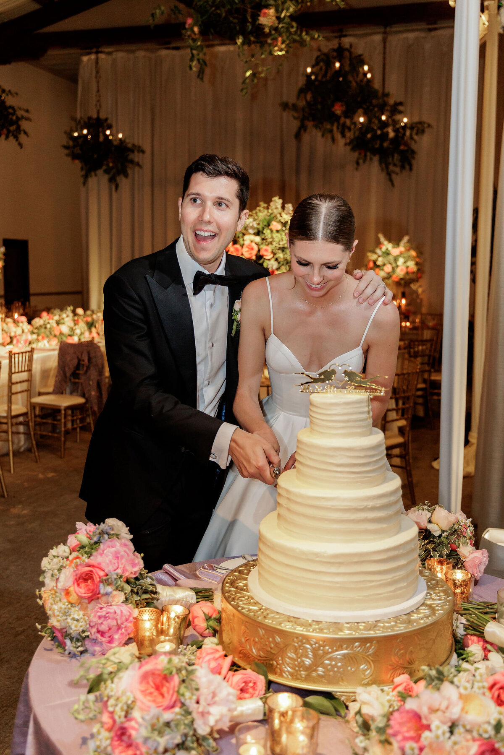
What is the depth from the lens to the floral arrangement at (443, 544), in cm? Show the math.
Opposite edges: (406, 511), (479, 578)
Physical size across the line of sight: about 26.3 cm
Apparent size = sqrt((479 - 406)^2 + (578 - 511)^2) = 99 px
Focal length: about 680 px
Depth = focal length * physical size / apparent size = 680 * 26.3 / 99 = 180.6 cm
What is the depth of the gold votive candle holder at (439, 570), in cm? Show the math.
Opposite edges: (427, 558), (447, 571)
Physical size across the line of sight: about 5.9 cm
Apparent size = sqrt((447 - 427)^2 + (571 - 558)^2) = 24 px
Depth = focal length * physical size / apparent size = 680 * 5.9 / 24 = 167.2 cm
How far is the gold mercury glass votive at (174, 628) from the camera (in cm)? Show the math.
Opposite edges: (177, 604), (177, 646)
Physical size across the line of sight: about 8.6 cm
Apparent size = 646 - 604 = 42 px
Depth = focal length * physical size / apparent size = 680 * 8.6 / 42 = 139.2 cm
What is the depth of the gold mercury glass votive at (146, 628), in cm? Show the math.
Opposite edges: (147, 607), (144, 654)
Physical size across the line of sight: about 9.5 cm
Apparent size = sqrt((147 - 144)^2 + (654 - 607)^2) = 47 px
Depth = focal length * physical size / apparent size = 680 * 9.5 / 47 = 137.4 cm
